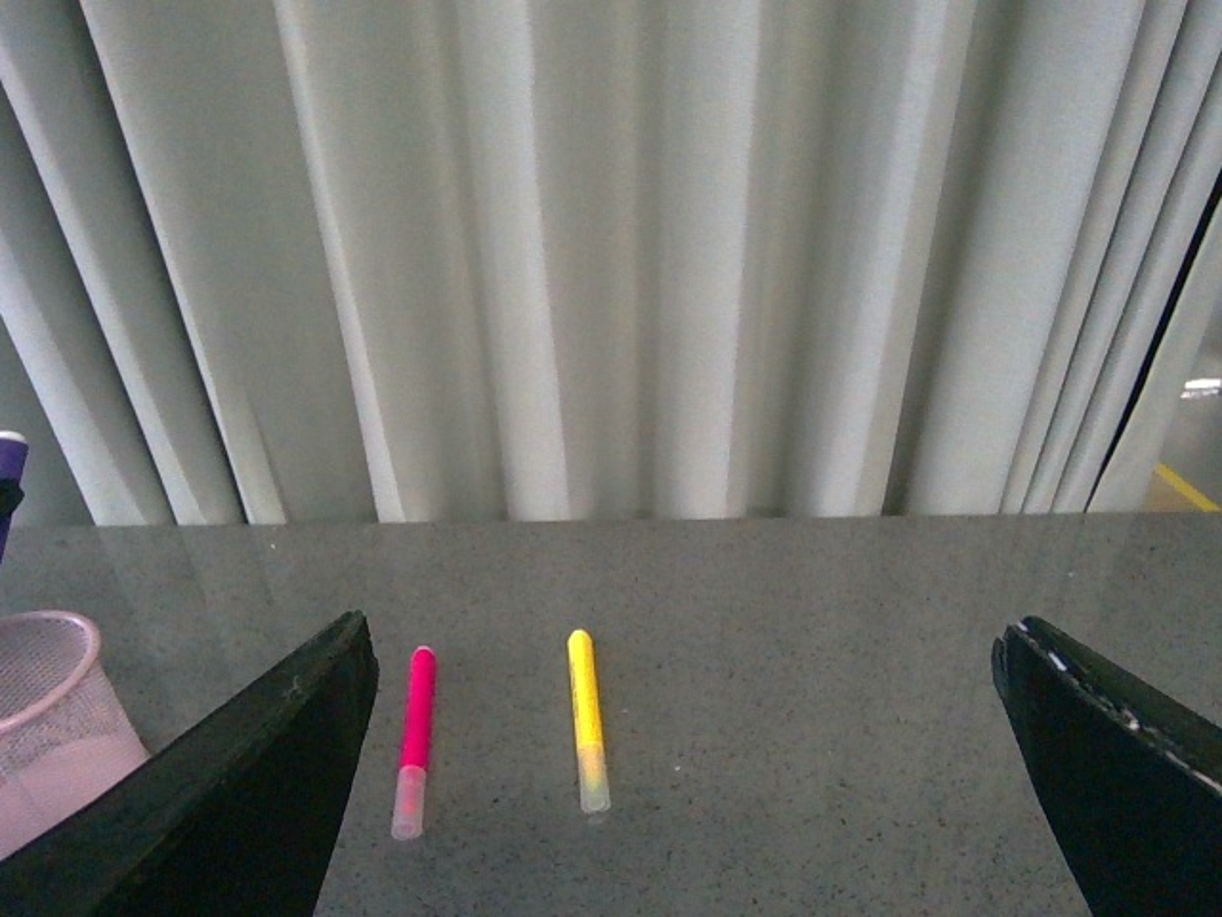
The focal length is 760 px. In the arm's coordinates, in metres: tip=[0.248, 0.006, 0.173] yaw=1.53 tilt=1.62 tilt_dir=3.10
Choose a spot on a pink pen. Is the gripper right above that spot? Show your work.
Pink pen: at (422, 679)
Spot straight below the gripper: below the image
Gap right in the image ≈ -0.137 m
Gap up in the image ≈ 0.288 m
Image right, in the arm's axes = (cos(yaw), sin(yaw)) = (cos(1.53), sin(1.53)) = (0.041, 0.999)
Image up, in the arm's axes = (-sin(yaw), cos(yaw)) = (-0.999, 0.041)
Move = gap right × image right + gap up × image up = -0.137 × (0.041, 0.999) + 0.288 × (-0.999, 0.041) = (-0.293, -0.125) m
Goal = tip + move = (0.248, 0.006) + (-0.293, -0.125) = (-0.045, -0.119) m
Distance to move = √((-0.293)² + (-0.125)²) = 0.319 m
Lined up (within 0.02 m)? 0.319 ≥ 0.02, so no
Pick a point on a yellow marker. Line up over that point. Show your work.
Yellow marker: at (587, 721)
Spot straight below the gripper: below the image
Gap right in the image ≈ -0.032 m
Gap up in the image ≈ 0.254 m
Image right, in the arm's axes = (cos(yaw), sin(yaw)) = (cos(1.53), sin(1.53)) = (0.041, 0.999)
Image up, in the arm's axes = (-sin(yaw), cos(yaw)) = (-0.999, 0.041)
Move = gap right × image right + gap up × image up = -0.032 × (0.041, 0.999) + 0.254 × (-0.999, 0.041) = (-0.255, -0.022) m
Goal = tip + move = (0.248, 0.006) + (-0.255, -0.022) = (-0.007, -0.016) m
Distance to move = √((-0.255)² + (-0.022)²) = 0.256 m
Already lined up (within 0.02 m)? 0.256 ≥ 0.02, so no
